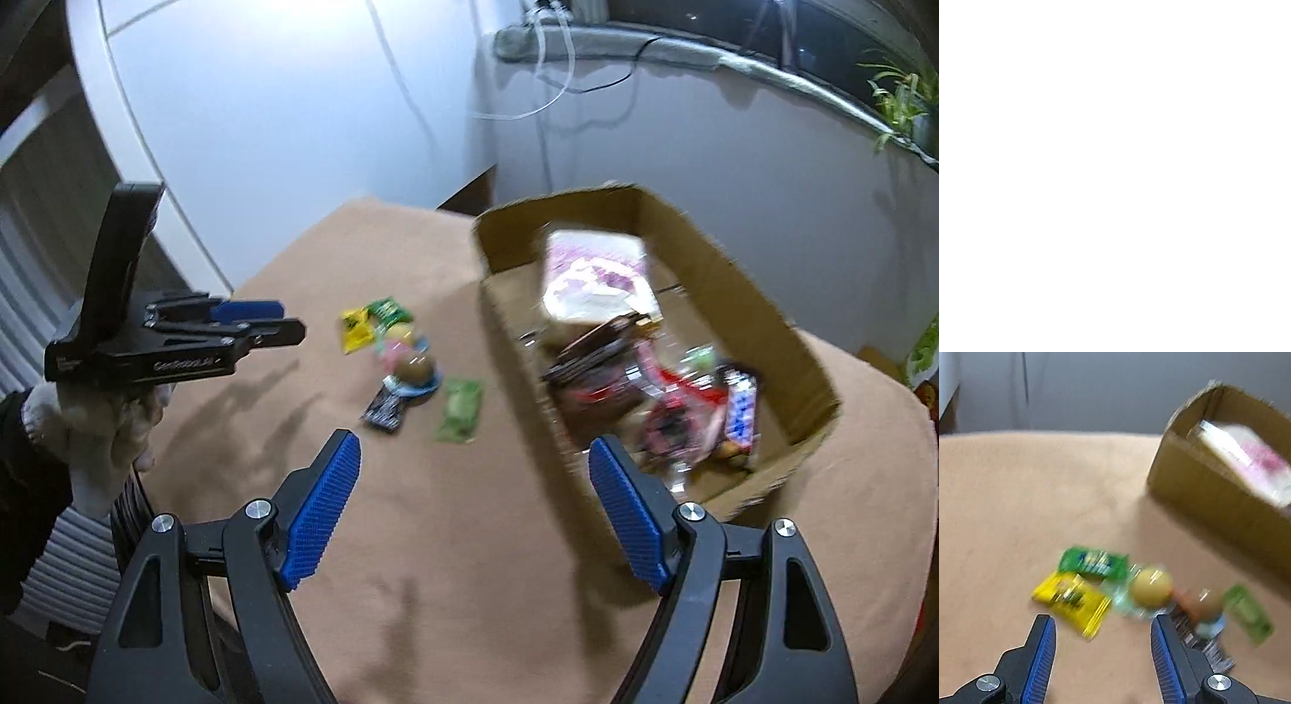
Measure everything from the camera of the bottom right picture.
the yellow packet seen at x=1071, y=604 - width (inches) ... 1.1
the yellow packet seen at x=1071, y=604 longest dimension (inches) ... 1.8
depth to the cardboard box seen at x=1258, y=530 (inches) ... 8.3
